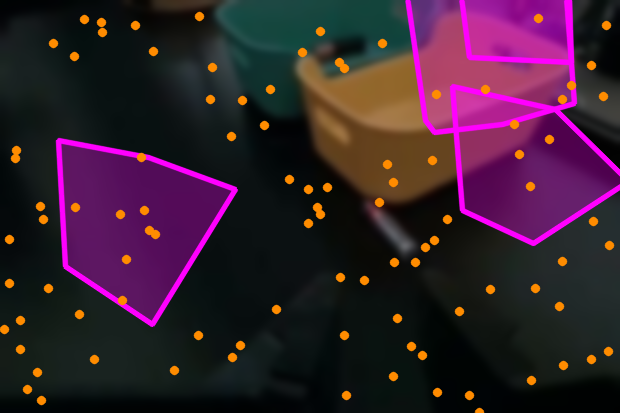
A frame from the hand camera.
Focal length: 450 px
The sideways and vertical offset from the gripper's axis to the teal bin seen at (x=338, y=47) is 0.1 cm left and 5.2 cm up.
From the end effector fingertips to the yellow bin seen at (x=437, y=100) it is 26.8 cm.
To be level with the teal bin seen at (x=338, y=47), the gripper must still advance 33.2 cm.
